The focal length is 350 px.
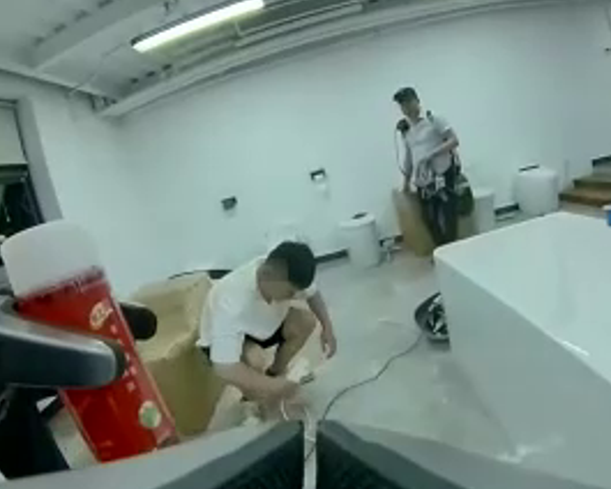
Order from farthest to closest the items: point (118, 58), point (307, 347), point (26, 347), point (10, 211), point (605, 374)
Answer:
point (118, 58), point (10, 211), point (307, 347), point (605, 374), point (26, 347)

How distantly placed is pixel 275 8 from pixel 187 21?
93.6cm

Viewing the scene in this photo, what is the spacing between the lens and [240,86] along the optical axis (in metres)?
3.931

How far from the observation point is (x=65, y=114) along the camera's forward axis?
10.080ft

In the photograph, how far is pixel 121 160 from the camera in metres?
3.937

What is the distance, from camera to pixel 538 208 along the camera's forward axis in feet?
11.587

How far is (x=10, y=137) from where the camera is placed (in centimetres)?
255.3

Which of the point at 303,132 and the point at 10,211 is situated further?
the point at 303,132

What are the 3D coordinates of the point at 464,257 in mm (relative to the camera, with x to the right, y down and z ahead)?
(758, 60, 1573)

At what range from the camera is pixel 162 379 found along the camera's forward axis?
1.542 metres

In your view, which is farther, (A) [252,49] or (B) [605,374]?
(A) [252,49]

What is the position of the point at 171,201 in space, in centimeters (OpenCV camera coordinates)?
(-169.4, -54.2, 424.3)

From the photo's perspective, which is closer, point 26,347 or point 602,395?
point 26,347

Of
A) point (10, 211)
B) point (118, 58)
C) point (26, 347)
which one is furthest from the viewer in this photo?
point (118, 58)

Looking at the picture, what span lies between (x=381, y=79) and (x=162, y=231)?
3.295m

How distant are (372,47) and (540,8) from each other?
7.717ft

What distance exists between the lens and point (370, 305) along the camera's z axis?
8.681 ft

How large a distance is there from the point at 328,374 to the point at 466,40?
160.40 inches

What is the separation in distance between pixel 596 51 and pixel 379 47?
3.042m

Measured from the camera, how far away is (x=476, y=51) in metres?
3.653

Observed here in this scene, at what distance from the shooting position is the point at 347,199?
13.519ft

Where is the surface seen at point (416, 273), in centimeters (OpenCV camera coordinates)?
(99.8, 26.0, 305.0)

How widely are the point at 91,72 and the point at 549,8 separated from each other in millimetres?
5605
